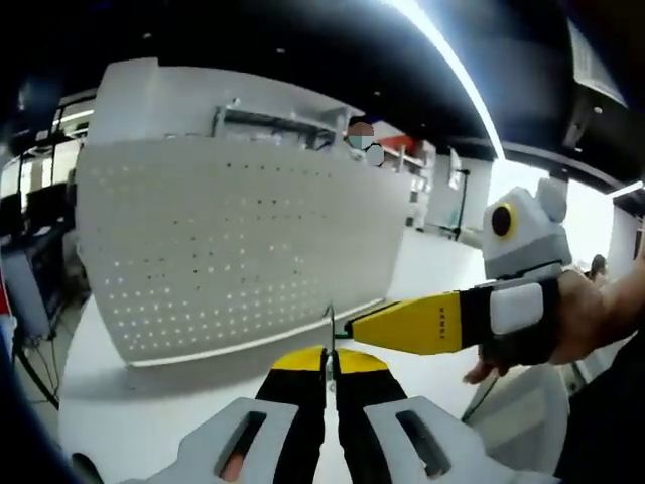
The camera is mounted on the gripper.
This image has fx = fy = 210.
Let me know the depth of the spot at (420, 367). Measure in cm.
=> 36.3
I need to know which is nearer the camera, the white perforated mounting plate located at (232, 242) or the spot at (504, 312).
=> spot at (504, 312)
How much distance separates the camera from the spot at (418, 234)? Measure in cm.
=> 179.9
Estimate the real-world distance between the white perforated mounting plate located at (232, 242) and the spot at (420, 367). Measure in cm.
=> 42.9
I'd like the distance from the camera to the spot at (398, 245). Measure in cm.
=> 59.4
At what distance from the camera does the spot at (393, 358) appear? Measure in cm.
=> 39.2
how far away is the spot at (192, 382) from the spot at (393, 358)
Measure in cm.
=> 39.2
Distance of the spot at (238, 180) from camera < 70 cm?
=> yes
